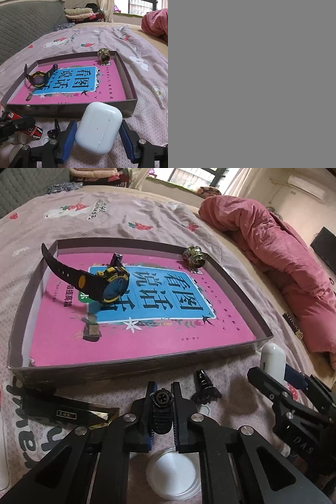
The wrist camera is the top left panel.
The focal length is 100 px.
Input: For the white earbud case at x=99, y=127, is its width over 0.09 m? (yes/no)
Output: No.
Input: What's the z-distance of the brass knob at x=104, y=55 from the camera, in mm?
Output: It's roughly 276 mm from the lens.
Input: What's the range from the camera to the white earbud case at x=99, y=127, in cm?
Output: Depth: 9.9 cm.
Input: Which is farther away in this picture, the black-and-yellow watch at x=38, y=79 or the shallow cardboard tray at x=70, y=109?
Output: The black-and-yellow watch is farther.
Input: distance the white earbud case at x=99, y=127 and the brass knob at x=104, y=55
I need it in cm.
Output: The distance is about 23.5 cm.
